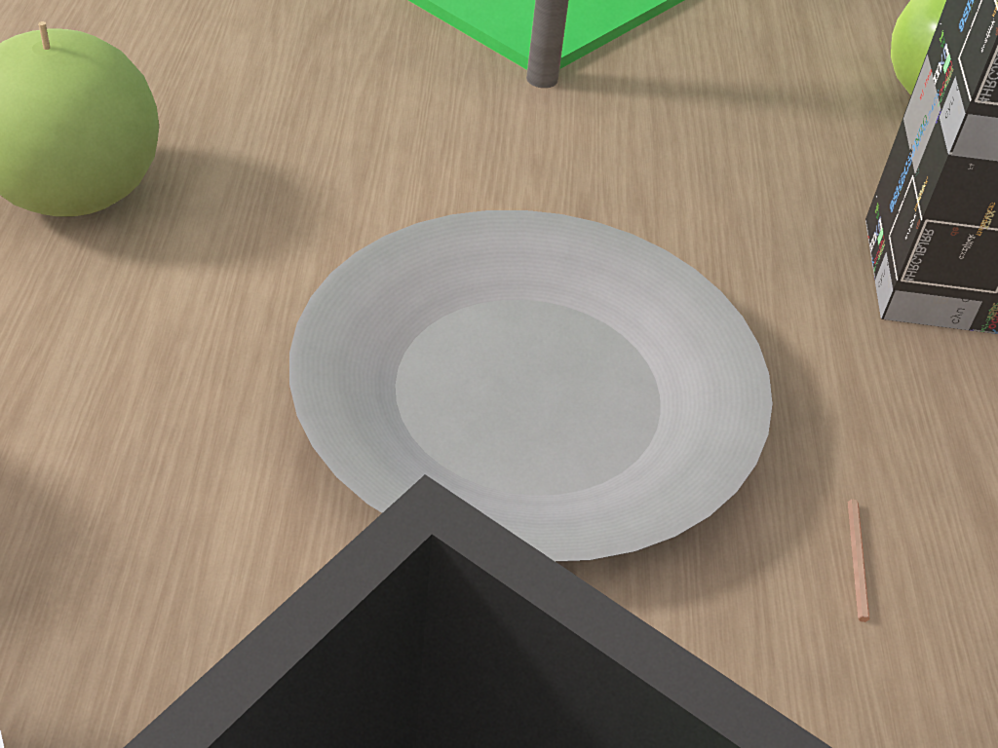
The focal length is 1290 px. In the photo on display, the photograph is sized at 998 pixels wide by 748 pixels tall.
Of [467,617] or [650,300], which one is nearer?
[467,617]

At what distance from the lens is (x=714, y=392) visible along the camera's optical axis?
45.6 cm

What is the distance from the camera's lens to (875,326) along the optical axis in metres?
0.504

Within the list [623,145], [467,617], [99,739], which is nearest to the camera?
[467,617]

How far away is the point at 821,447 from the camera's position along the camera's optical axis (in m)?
0.458

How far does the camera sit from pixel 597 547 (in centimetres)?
39.8

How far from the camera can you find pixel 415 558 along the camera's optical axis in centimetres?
20.8

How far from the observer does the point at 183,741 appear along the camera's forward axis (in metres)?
0.180

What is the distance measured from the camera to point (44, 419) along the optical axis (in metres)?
0.438

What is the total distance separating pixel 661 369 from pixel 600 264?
0.052 meters

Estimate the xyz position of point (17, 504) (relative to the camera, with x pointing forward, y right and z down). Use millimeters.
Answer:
(412, -154, 42)

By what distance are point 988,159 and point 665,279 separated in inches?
4.77

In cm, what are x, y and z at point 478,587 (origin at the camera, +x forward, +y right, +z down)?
(20.8, -0.3, 3.4)

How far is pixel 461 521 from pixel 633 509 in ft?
0.697

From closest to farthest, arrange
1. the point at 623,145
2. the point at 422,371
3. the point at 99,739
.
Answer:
the point at 99,739
the point at 422,371
the point at 623,145

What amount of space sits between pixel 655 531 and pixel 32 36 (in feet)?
0.957

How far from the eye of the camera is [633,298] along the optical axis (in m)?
0.489

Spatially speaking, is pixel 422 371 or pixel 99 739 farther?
pixel 422 371

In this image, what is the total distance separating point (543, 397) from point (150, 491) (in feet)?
0.451

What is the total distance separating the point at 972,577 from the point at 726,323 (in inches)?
4.80

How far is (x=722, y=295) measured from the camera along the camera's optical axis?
48.3 centimetres

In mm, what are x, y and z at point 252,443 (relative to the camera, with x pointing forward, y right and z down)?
(438, -83, 24)

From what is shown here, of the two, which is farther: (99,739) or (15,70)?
(15,70)
